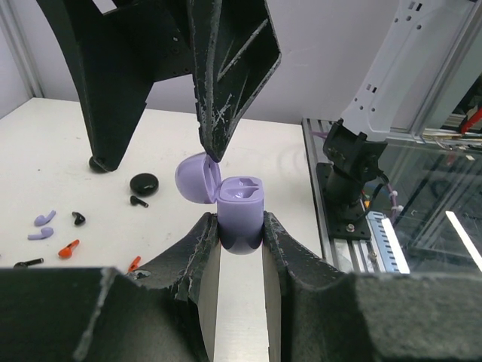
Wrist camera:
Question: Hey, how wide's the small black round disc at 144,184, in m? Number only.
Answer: 0.048

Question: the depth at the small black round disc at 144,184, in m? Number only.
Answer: 0.511

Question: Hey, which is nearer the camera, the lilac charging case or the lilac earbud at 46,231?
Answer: lilac charging case

